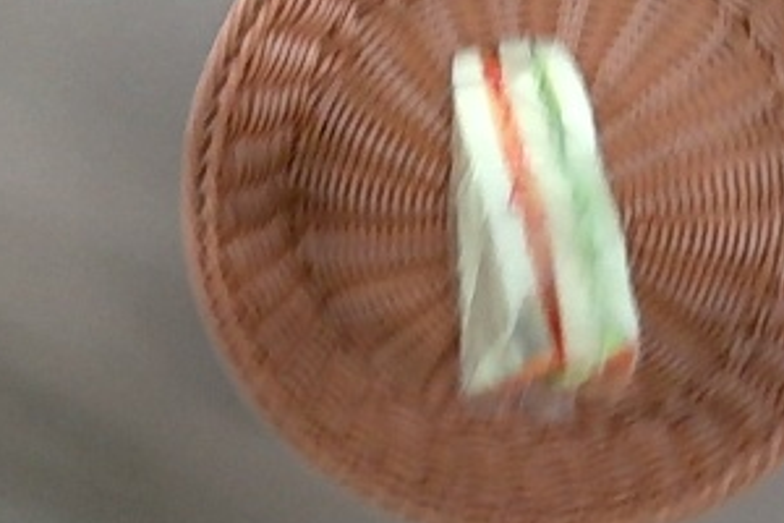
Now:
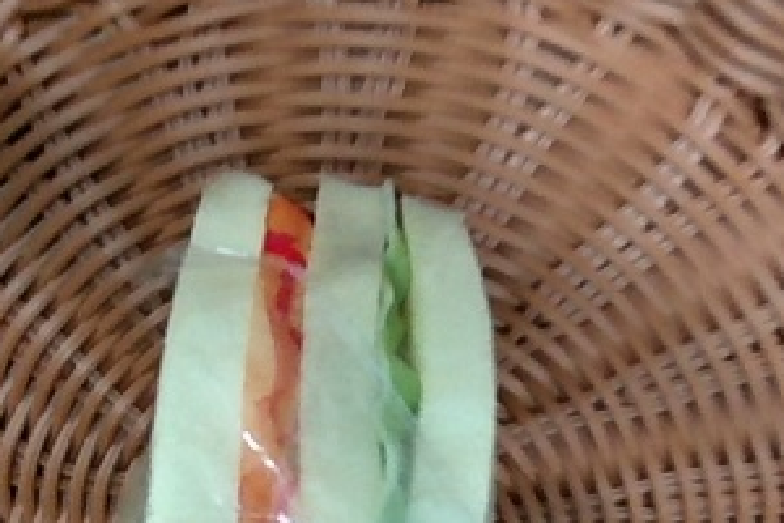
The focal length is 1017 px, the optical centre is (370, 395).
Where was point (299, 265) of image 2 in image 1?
[499, 78]
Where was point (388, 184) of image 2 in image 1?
[524, 40]
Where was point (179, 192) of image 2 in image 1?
[436, 69]
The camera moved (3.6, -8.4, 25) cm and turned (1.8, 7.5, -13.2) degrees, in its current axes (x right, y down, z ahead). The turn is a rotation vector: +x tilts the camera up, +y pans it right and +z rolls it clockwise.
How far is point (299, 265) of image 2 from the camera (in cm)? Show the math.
In image 1: (499, 78)
Lens distortion: small
With the camera's turn undone = (499, 78) rotated by (-1.8, -7.5, 13.2) degrees = (430, 138)
Shift in x = 430 - 299 = 131 px
Pixels from centre = 430 - 370 = 60 px
Depth = (focal length * move right - pixels from centre * move ahead) / shift = (1017 * 3.6 - 60 * 25) / 131 = (3661.2 - 1500) / 131 = 2161.2 / 131 = 16.5 cm
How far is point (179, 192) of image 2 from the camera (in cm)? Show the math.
In image 1: (436, 69)
Lens distortion: small
With the camera's turn undone = (436, 69) rotated by (-1.8, -7.5, 13.2) degrees = (372, 113)
Shift in x = 372 - 179 = 193 px
Pixels from centre = 372 - 370 = 2 px
Depth = (focal length * move right - pixels from centre * move ahead) / shift = (1017 * 3.6 - 2 * 25) / 193 = (3661.2 - 50) / 193 = 3611.2 / 193 = 18.7 cm
